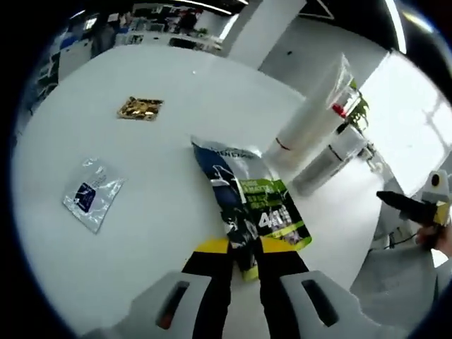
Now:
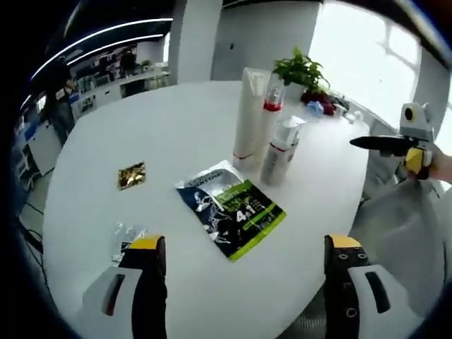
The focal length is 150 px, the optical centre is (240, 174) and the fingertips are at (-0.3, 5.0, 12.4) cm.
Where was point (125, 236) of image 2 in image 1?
[92, 176]
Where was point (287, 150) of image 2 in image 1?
[342, 161]
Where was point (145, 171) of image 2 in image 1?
[159, 111]
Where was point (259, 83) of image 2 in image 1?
[344, 78]
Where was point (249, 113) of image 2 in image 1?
[321, 101]
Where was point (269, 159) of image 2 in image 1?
[318, 162]
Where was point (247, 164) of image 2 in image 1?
[282, 158]
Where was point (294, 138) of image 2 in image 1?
[353, 152]
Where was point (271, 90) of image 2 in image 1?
[346, 94]
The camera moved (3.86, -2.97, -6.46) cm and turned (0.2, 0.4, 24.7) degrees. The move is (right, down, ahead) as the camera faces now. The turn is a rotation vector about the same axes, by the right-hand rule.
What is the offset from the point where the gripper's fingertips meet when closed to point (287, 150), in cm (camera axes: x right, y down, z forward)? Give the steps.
Match in image 1: (342, 161)
Lens distortion: too large to triangulate
Depth by eye ≈ 22.2 cm
Right of the camera ≈ 7.2 cm
Down from the camera ≈ -3.7 cm
From the fingertips = (right, down, depth) − fingertips = (7.2, -3.7, 22.2) − (-0.3, 5.0, 12.4) = (7.5, -8.7, 9.8) cm
Would closing now pinch that exact spot? no
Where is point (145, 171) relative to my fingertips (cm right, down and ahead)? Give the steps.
Match in image 1: (159, 111)
Lens distortion: too large to triangulate
Depth by eye ≈ 25.2 cm
Right of the camera ≈ -18.6 cm
Down from the camera ≈ -0.4 cm
From the fingertips = (right, down, depth) − fingertips = (-18.6, -0.4, 25.2) − (-0.3, 5.0, 12.4) = (-18.3, -5.4, 12.8) cm
Would closing now pinch that exact spot? no
